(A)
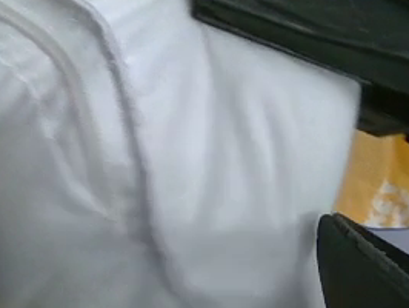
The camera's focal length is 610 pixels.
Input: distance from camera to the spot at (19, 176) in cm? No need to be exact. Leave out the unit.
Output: 13
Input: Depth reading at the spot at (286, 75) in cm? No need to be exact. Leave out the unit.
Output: 15
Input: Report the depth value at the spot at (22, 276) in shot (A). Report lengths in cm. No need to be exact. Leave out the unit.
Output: 13
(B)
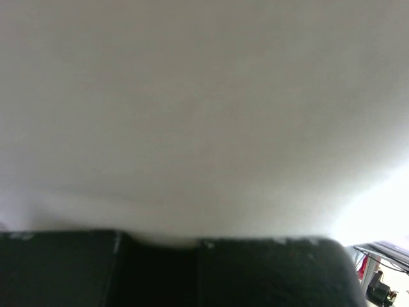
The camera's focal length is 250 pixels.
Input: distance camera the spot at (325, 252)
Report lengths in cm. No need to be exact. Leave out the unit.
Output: 3
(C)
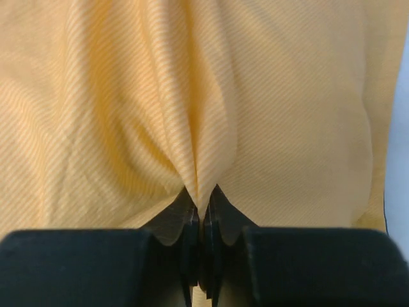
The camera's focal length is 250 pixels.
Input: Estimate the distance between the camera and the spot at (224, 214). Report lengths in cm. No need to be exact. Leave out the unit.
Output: 9
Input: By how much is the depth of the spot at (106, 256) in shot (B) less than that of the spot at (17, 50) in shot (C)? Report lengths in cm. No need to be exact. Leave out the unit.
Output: 14
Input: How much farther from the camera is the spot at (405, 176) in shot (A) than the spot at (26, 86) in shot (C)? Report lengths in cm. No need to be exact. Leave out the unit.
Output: 27
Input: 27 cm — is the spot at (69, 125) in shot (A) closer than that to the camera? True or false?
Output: true
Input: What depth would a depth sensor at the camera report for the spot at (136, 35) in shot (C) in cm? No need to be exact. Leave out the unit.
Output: 16
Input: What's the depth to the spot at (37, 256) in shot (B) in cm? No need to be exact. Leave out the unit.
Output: 3
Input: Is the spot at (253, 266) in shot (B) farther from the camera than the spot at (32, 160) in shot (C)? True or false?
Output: false
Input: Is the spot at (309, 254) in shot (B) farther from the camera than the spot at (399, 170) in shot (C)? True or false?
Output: false
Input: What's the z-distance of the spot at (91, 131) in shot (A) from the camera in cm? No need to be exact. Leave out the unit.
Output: 12
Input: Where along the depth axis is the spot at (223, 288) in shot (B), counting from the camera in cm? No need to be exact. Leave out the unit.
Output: 3
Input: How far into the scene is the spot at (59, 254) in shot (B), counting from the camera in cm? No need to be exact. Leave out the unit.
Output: 3
